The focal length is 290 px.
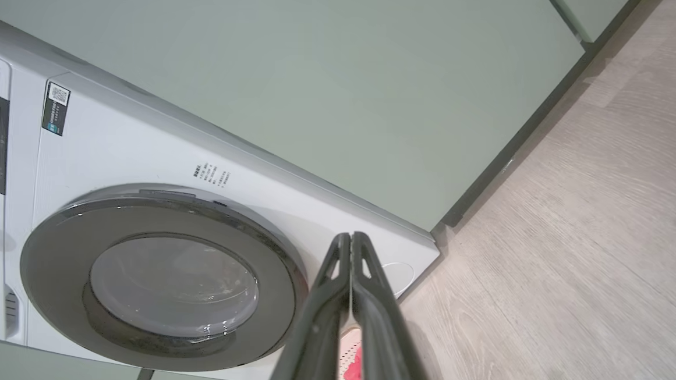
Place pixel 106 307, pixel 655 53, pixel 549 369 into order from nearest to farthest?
pixel 549 369
pixel 655 53
pixel 106 307

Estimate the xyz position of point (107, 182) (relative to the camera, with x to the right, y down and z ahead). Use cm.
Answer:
(-35.3, -1.1, 44.5)

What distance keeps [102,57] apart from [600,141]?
2.543ft

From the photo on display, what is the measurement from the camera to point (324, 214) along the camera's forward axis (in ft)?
1.744

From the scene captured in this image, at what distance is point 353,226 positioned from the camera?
55.7 centimetres

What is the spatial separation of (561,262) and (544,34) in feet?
1.228

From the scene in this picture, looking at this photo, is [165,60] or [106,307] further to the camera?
[106,307]

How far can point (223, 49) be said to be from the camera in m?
0.402

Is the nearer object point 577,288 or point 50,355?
point 577,288

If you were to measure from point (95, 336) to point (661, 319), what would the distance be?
93.6cm

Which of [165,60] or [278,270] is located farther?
[278,270]

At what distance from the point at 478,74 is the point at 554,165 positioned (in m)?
0.243

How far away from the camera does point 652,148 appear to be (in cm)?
40.3

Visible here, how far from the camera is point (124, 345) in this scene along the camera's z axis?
581mm

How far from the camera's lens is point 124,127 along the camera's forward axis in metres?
0.415

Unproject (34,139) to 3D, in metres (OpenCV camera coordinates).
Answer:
(-0.427, -0.072, 0.406)

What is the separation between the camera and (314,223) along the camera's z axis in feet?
1.766

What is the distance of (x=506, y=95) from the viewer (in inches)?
19.57

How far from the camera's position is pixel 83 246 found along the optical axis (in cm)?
45.6

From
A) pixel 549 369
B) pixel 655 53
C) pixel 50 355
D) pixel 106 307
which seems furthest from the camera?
pixel 50 355

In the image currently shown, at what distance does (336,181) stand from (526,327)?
41.0 cm

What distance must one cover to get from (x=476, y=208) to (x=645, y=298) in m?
0.348

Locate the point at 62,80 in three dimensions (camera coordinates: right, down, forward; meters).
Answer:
(-0.359, -0.143, 0.383)
